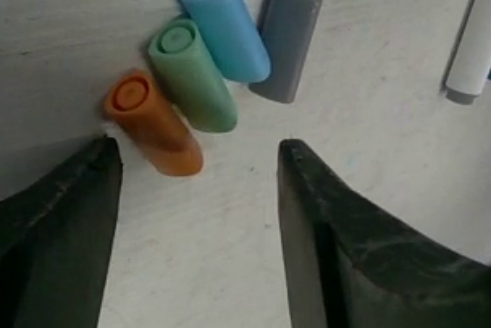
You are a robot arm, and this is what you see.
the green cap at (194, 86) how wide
That'd be about 1.3 cm.
